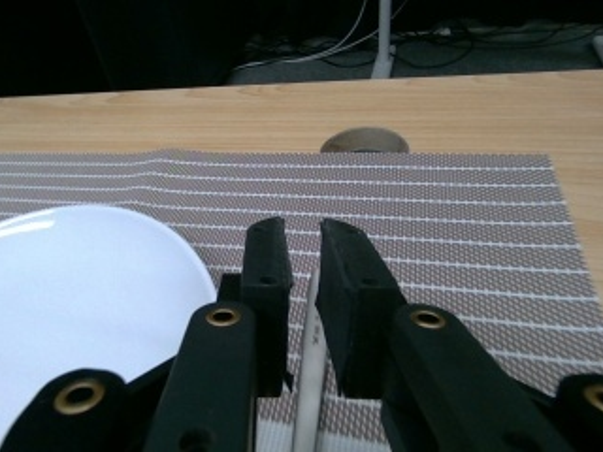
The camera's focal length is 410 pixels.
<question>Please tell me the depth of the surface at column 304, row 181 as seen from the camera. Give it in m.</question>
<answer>0.227 meters.</answer>
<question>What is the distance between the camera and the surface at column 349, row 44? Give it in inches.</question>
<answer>I'd say 69.9 inches.</answer>
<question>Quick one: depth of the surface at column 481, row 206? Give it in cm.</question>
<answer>Close to 19.9 centimeters.</answer>
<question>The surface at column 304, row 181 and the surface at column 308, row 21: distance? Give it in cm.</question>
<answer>180.3 centimeters</answer>
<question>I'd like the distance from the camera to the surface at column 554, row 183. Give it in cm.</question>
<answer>Looks like 20.3 centimeters.</answer>
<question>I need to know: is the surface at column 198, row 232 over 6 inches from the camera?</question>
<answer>Yes.</answer>
